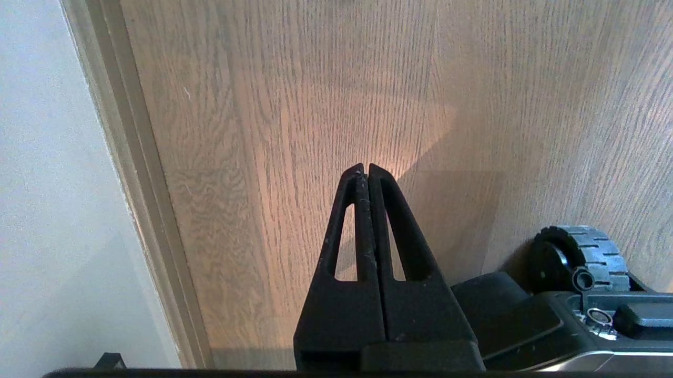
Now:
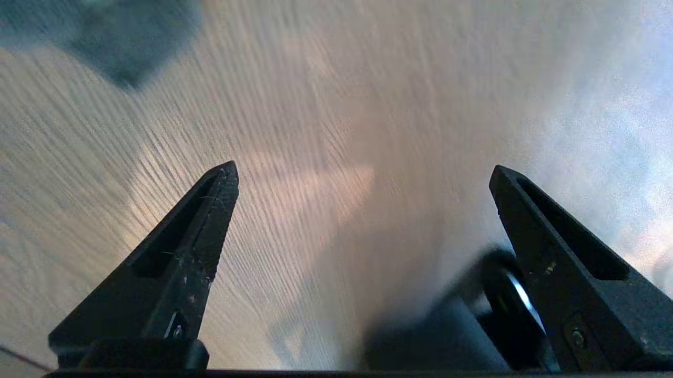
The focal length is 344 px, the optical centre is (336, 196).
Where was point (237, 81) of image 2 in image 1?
[394, 13]
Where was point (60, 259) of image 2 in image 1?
[245, 108]
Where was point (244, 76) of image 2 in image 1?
[399, 11]
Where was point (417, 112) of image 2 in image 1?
[496, 70]
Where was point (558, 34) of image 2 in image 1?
[603, 36]
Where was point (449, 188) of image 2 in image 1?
[510, 150]
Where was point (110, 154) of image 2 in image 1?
[309, 40]
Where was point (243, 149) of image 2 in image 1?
[380, 62]
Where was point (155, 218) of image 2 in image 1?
[310, 98]
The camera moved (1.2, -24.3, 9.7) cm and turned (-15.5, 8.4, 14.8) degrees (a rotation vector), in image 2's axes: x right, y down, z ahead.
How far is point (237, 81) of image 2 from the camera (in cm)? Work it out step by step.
In image 1: (394, 13)
Lens distortion: small
Corrected for the turn = (394, 13) rotated by (15.5, -8.4, -14.8) degrees = (278, -133)
Parallax in y = -133 − 81 = -214 px
Pixels from centre = -133 − 196 = -329 px
Depth = (focal length × move down − pixels from centre × move ahead) / parallax = (344 × (-24.3) − (-329) × 9.7) / (-214) = (-8359.2 − (-3191.3)) / (-214) = -5167.9 / (-214) = 24.1 cm
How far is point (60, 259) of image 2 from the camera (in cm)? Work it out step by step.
In image 1: (245, 108)
Lens distortion: small
Corrected for the turn = (245, 108) rotated by (15.5, -8.4, -14.8) degrees = (138, 30)
Parallax in y = 30 − 259 = -229 px
Pixels from centre = 30 − 196 = -166 px
Depth = (focal length × move down − pixels from centre × move ahead) / parallax = (344 × (-24.3) − (-166) × 9.7) / (-229) = (-8359.2 − (-1610.2)) / (-229) = -6749 / (-229) = 29.5 cm
